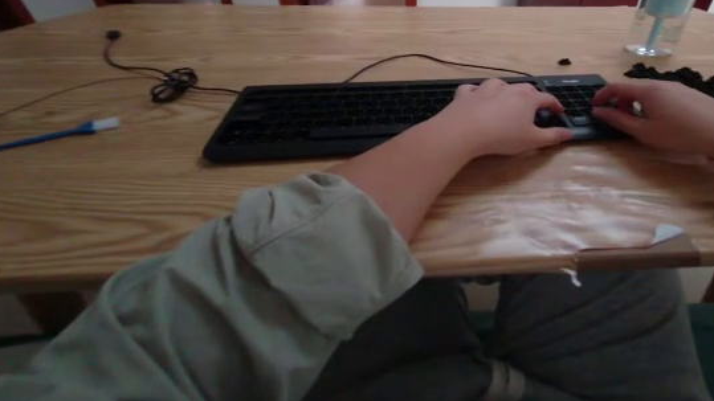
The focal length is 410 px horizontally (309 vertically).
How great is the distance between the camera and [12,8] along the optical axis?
230.6 cm

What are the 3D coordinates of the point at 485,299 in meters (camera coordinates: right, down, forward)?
(0.187, 0.180, 0.655)

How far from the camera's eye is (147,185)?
1.292 ft

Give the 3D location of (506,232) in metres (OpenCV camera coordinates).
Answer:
(0.106, 0.032, 0.304)

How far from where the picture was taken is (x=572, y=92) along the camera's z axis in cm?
40.4

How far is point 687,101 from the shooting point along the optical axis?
27.3cm

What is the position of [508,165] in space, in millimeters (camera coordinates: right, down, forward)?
(132, -34, 355)

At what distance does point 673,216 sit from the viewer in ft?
0.957

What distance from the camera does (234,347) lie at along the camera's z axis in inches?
9.41

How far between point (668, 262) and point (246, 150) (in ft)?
1.162

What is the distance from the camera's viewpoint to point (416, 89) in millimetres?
438

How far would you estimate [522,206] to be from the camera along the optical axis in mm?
319

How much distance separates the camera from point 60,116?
1.614ft
